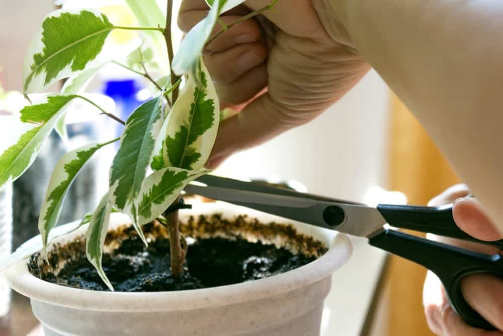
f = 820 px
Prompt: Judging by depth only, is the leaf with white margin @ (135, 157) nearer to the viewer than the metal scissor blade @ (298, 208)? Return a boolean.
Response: true

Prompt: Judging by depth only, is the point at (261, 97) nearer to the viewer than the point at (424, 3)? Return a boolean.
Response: false

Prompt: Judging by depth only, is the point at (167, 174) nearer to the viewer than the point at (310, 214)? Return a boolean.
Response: true

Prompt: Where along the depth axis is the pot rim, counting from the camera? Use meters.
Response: 0.304 metres

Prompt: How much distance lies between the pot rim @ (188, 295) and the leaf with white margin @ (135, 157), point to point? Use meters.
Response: 0.055 metres

